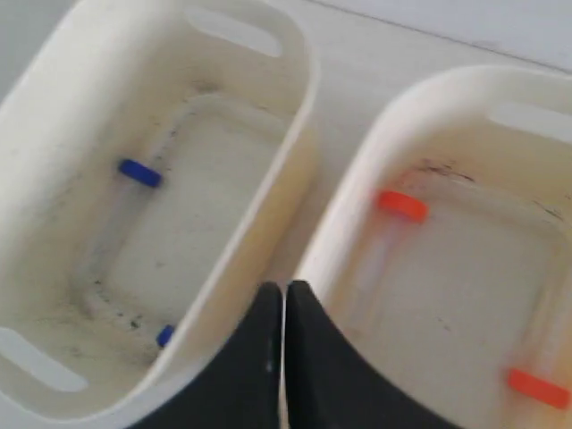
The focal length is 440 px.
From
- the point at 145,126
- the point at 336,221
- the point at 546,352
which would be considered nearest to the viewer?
the point at 336,221

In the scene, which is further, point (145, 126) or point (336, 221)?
point (145, 126)

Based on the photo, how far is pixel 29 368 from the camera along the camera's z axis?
0.252 m

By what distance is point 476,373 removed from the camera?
298 millimetres

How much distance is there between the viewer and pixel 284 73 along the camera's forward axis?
313 millimetres

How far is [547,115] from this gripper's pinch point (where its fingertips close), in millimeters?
195

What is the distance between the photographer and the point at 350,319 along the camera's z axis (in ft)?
1.061

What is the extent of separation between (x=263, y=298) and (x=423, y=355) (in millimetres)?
242

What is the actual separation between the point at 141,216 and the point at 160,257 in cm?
4.1

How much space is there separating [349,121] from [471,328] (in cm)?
18.1

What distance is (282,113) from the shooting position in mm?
373

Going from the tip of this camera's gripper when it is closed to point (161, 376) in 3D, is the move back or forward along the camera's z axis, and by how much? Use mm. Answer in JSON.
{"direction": "forward", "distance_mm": 90}

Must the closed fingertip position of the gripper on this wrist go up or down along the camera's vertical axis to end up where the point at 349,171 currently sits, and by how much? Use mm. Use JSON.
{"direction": "up", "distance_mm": 43}

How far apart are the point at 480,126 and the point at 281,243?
166 mm

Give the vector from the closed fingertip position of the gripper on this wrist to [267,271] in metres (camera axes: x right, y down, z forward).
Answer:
(-0.013, 0.028, 0.225)

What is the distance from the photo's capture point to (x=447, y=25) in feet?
1.224

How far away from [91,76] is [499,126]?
0.262 meters

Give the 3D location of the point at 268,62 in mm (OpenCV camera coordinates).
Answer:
(-12, -94, 311)

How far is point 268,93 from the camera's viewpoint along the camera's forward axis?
0.357 m

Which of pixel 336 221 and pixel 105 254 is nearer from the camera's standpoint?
pixel 336 221

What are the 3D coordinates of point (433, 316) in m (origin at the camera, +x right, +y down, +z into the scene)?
(0.104, 0.086, 0.313)

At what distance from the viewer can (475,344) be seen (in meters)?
0.303

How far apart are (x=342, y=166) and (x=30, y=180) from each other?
8.84 inches

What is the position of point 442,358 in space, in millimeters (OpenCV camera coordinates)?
(108, 112, 304)

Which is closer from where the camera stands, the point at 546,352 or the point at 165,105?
the point at 546,352

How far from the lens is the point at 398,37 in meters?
0.379

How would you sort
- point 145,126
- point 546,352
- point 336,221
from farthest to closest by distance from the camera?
point 145,126 → point 546,352 → point 336,221
